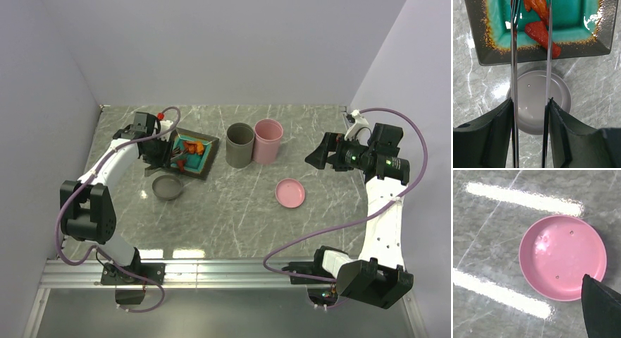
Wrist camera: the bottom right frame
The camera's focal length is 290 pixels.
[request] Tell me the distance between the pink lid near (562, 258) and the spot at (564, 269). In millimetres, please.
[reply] 16 mm
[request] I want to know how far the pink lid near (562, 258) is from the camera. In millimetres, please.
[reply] 393 mm
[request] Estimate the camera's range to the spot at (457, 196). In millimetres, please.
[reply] 464 mm
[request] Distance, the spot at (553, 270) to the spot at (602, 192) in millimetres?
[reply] 121 mm
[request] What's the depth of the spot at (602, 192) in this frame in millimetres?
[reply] 386 mm
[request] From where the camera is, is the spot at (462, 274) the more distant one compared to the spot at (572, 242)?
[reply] yes
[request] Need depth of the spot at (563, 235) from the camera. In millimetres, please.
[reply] 386 mm
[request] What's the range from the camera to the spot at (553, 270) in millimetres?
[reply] 399 mm
